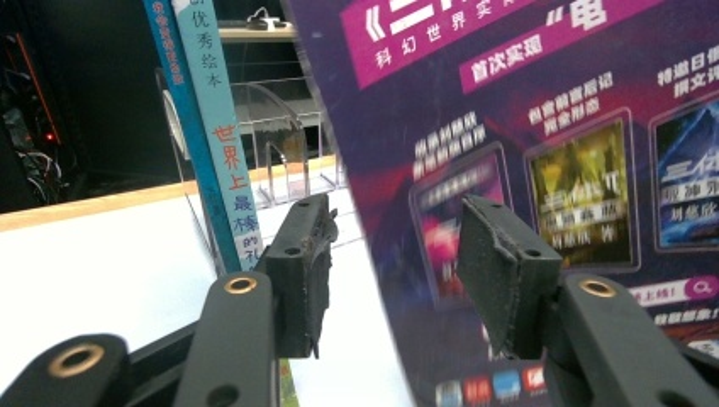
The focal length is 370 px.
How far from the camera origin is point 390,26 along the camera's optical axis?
17.1cm

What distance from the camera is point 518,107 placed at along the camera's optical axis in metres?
0.167

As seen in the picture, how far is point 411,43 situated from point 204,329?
155 mm

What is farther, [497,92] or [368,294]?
[368,294]

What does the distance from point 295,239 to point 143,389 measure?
3.8 centimetres

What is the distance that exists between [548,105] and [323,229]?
127mm

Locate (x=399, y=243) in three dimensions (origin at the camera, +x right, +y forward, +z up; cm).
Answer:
(2.1, 19.1, -2.1)

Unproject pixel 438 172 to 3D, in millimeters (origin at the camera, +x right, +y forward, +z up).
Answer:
(38, 181, 15)

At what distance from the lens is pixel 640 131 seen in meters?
0.158

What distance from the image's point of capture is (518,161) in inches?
6.70

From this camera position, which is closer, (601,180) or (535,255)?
(535,255)

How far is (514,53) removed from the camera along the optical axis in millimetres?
163

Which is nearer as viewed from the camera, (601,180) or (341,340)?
(601,180)

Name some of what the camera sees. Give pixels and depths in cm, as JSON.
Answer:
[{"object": "purple cover", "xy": [550, 128], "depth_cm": 16.5}]

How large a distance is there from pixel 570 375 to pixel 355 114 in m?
0.142

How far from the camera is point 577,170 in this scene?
164 mm

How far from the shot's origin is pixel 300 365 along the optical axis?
0.272 meters

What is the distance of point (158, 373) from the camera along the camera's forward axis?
0.210 ft
